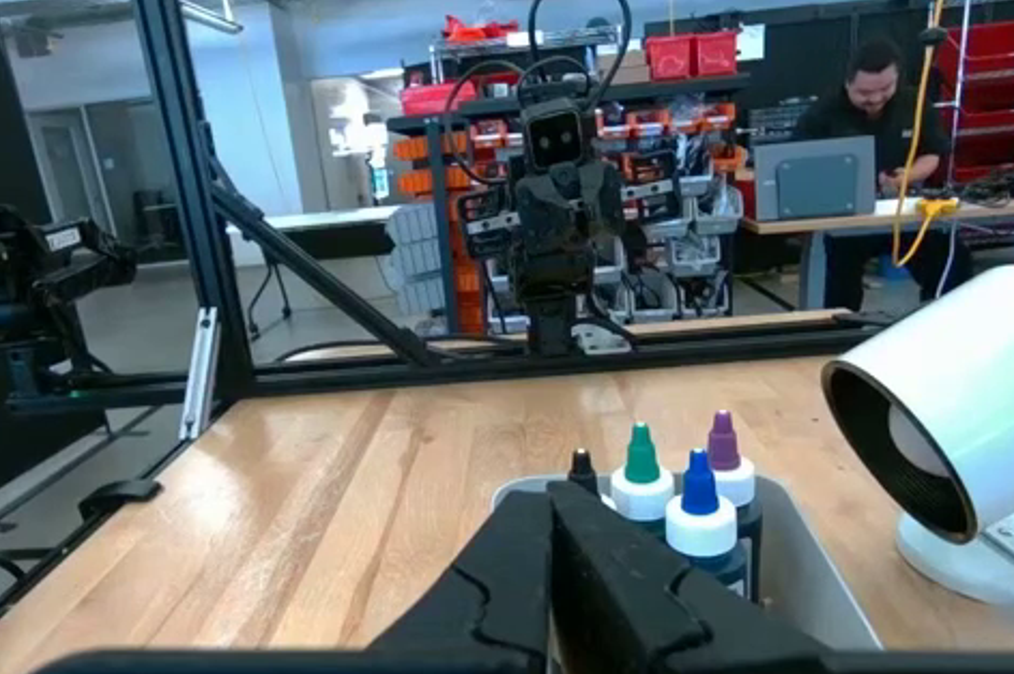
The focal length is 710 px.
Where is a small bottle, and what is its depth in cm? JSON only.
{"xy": [701, 514], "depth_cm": 29.0}
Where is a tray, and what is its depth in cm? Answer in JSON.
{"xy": [806, 595], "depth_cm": 29.2}
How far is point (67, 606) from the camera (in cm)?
43.1
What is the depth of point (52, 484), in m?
2.643
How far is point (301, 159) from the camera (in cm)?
452.9
